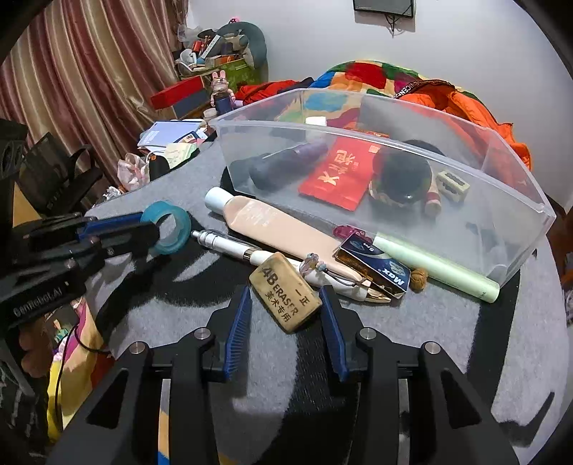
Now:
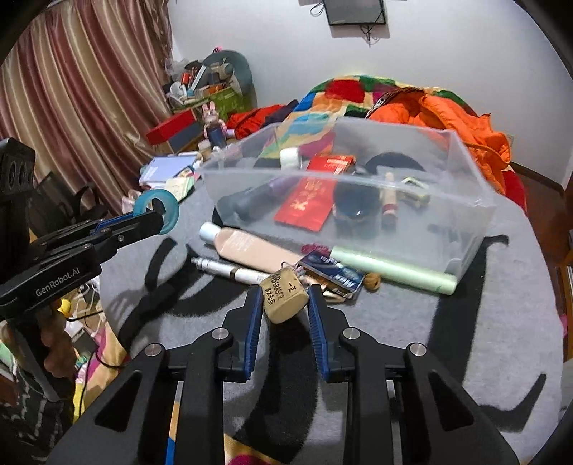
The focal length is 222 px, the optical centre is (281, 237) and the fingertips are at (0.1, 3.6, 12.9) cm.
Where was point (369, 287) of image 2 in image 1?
[415, 286]
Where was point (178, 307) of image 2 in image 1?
[173, 292]
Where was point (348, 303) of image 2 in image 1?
[393, 303]
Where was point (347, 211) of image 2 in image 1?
[393, 192]
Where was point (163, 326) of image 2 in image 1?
[152, 315]
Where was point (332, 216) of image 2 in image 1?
[368, 196]
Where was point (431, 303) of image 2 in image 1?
[473, 310]
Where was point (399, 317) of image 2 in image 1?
[443, 324]
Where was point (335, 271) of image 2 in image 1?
[381, 263]
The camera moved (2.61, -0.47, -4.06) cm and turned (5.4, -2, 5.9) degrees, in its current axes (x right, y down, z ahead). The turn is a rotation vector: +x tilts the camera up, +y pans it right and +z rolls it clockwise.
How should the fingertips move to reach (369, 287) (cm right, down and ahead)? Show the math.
In image 1: (415, 286)
Lens distortion: too large to triangulate
Depth: about 15.5 cm
Right of the camera: about 6.6 cm
Down from the camera: about 3.8 cm
Offset = (right, down, depth) - fingertips = (6.6, 3.8, 15.5) - (0.1, 3.6, 12.9) = (6.5, 0.2, 2.6) cm
Between the fingers? no
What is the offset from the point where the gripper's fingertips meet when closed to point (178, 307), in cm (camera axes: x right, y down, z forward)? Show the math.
In image 1: (173, 292)
Lens distortion: too large to triangulate
Depth: about 17.5 cm
Right of the camera: about -9.2 cm
Down from the camera: about 6.3 cm
Offset = (right, down, depth) - fingertips = (-9.2, 6.3, 17.5) - (0.1, 3.6, 12.9) = (-9.3, 2.7, 4.6) cm
Between the fingers? no
